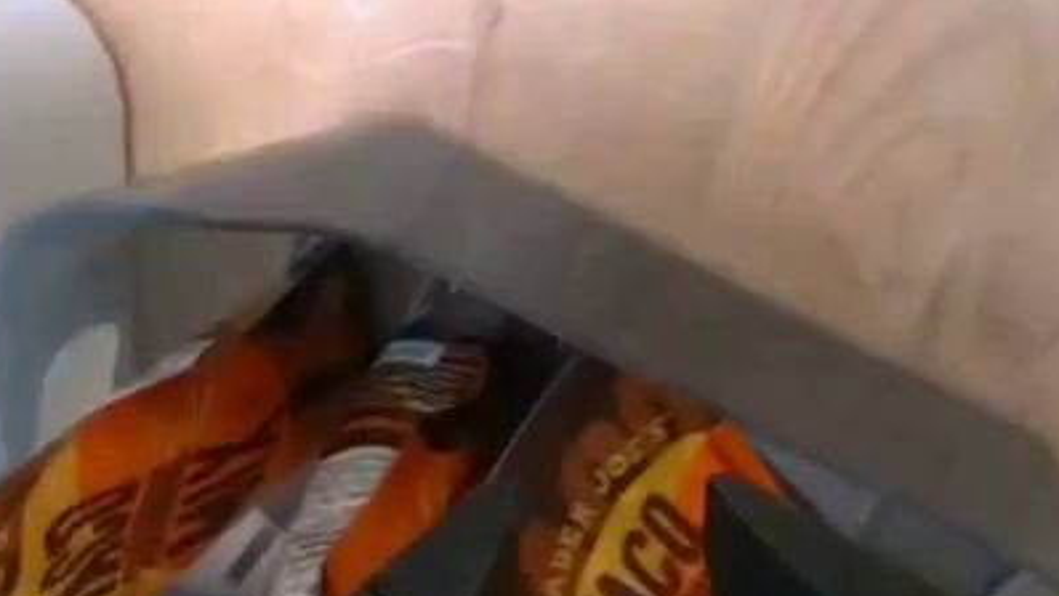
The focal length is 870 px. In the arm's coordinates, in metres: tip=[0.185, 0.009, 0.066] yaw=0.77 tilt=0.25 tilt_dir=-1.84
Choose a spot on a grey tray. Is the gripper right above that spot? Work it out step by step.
Grey tray: at (546, 264)
Going straight down, the gripper lands at: (658, 296)
Gap right in the image ≈ -0.017 m
Gap up in the image ≈ 0.019 m
Image right, in the arm's axes = (cos(yaw), sin(yaw)) = (cos(0.77), sin(0.77)) = (0.718, 0.696)
Image up, in the arm's axes = (-sin(yaw), cos(yaw)) = (-0.696, 0.718)
Move = gap right × image right + gap up × image up = -0.017 × (0.718, 0.696) + 0.019 × (-0.696, 0.718) = (-0.025, 0.002) m
New position = tip + move = (0.185, 0.009) + (-0.025, 0.002) = (0.160, 0.011) m
Length of the move = √((-0.025)² + 0.002²) = 0.025 m
Lined up (within 0.02 m)? 0.025 ≥ 0.02, so no
